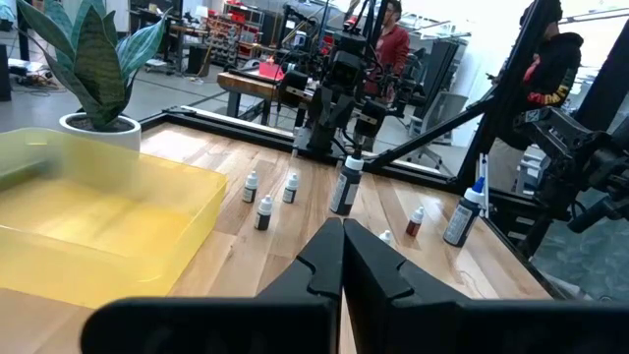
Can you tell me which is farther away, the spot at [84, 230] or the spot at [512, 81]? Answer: The spot at [512, 81].
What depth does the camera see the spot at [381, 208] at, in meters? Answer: 0.603 meters.
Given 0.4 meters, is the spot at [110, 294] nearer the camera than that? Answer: Yep.
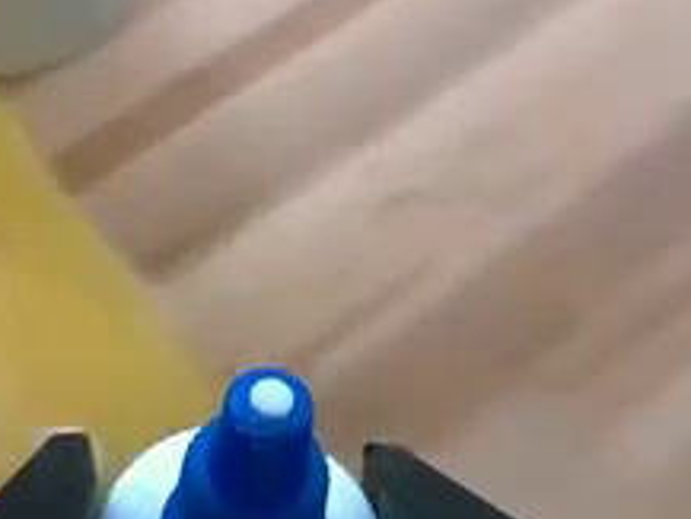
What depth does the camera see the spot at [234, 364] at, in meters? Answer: 0.311 meters.
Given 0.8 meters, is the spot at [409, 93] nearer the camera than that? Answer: Yep.
